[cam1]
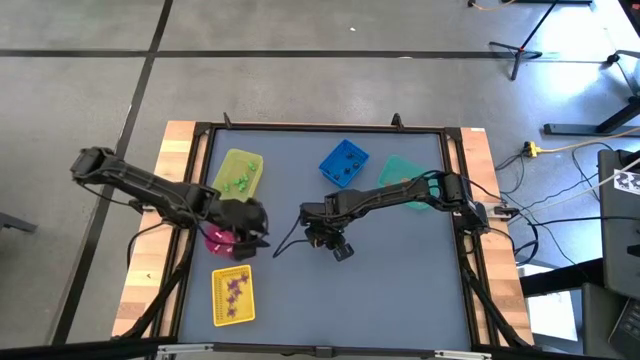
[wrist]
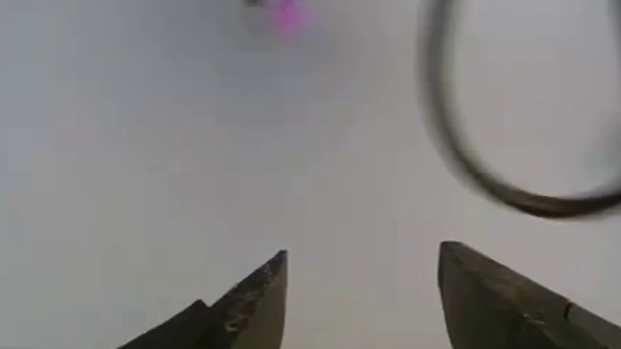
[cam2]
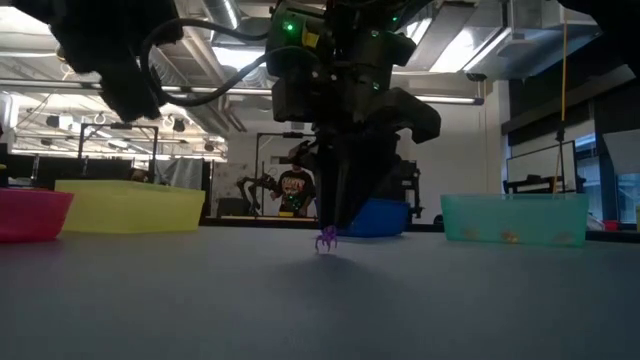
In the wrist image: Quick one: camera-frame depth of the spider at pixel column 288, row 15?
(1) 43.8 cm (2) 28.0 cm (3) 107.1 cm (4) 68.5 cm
2
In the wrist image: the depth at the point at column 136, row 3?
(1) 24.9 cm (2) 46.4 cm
1
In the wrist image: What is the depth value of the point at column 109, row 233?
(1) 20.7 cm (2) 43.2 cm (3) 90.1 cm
1
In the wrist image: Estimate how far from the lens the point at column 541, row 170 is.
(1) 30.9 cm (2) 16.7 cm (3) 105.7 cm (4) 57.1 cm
1
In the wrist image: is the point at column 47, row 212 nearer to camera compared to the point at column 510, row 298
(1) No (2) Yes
1
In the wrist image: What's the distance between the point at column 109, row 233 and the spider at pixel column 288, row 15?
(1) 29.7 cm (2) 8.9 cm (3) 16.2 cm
3
